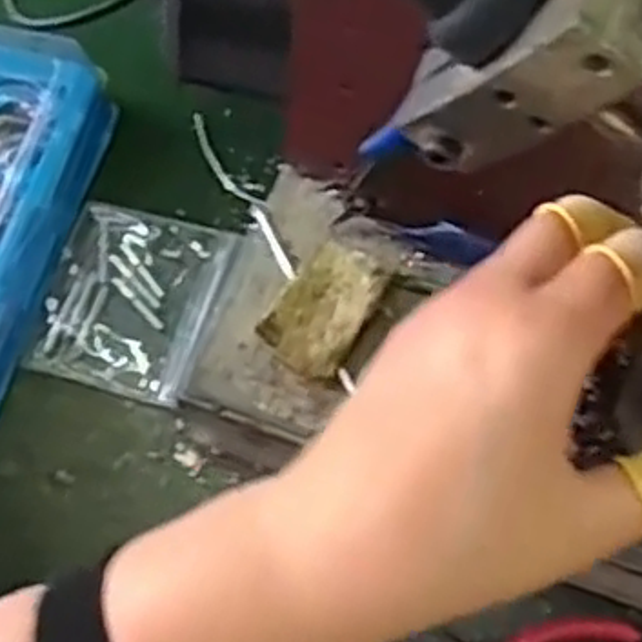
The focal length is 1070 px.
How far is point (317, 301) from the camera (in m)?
0.370
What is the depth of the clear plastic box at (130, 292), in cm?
43.7
